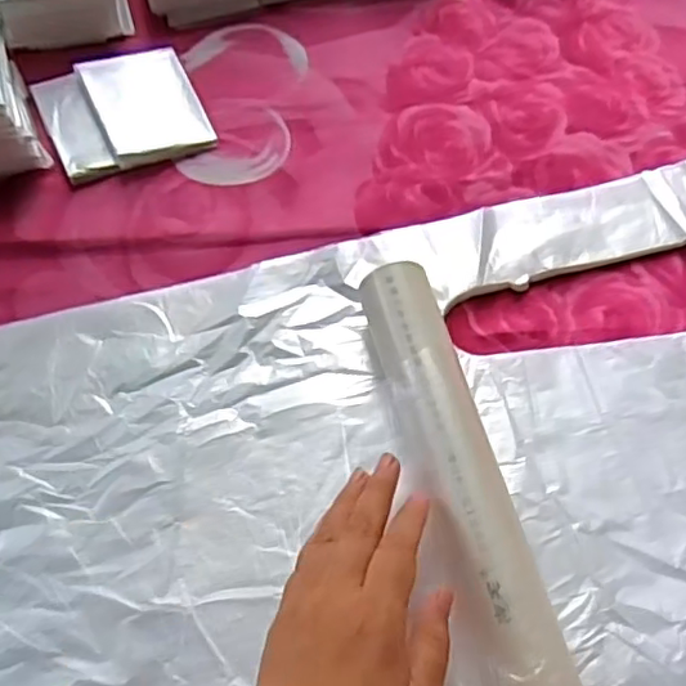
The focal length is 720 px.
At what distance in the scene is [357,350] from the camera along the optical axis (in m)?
0.409

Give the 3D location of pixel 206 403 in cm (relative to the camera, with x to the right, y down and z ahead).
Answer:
(-7.3, 3.5, 39.9)

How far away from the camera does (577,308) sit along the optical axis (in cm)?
42.2

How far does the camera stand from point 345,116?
494 millimetres

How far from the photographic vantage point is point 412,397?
1.198 feet

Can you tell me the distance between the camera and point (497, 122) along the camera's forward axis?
0.484 metres

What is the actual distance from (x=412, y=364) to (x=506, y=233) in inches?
4.69

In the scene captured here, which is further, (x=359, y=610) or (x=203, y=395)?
(x=203, y=395)

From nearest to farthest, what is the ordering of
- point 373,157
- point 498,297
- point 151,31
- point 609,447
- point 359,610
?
point 359,610 < point 609,447 < point 498,297 < point 373,157 < point 151,31

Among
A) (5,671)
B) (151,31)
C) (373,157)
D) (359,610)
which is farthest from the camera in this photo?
(151,31)

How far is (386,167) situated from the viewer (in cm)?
47.1

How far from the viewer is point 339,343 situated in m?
0.412

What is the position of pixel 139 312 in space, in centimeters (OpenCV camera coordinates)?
(-11.4, -1.4, 42.7)

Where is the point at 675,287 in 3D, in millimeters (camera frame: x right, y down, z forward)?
(200, -32, 425)

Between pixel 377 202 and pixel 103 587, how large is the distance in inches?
10.60

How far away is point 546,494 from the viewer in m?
0.362

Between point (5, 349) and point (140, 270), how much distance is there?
0.285ft

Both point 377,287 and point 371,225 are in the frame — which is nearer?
point 377,287

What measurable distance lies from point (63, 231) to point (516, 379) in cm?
28.4

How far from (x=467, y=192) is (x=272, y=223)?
0.122m

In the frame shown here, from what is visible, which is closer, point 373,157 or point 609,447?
point 609,447

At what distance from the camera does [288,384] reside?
1.323 feet

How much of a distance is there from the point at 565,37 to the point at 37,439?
429 millimetres
